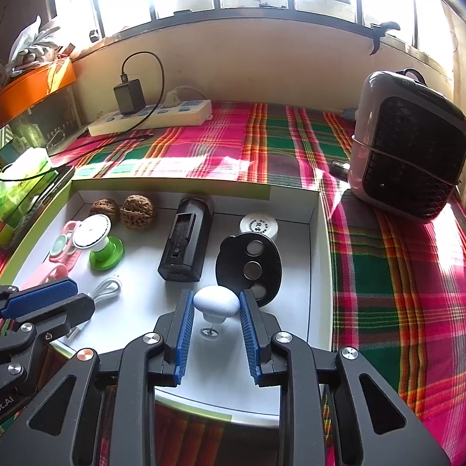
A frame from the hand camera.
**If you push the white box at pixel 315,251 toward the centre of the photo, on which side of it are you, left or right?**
right

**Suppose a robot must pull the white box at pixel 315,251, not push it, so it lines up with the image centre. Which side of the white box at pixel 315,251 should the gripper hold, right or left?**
left

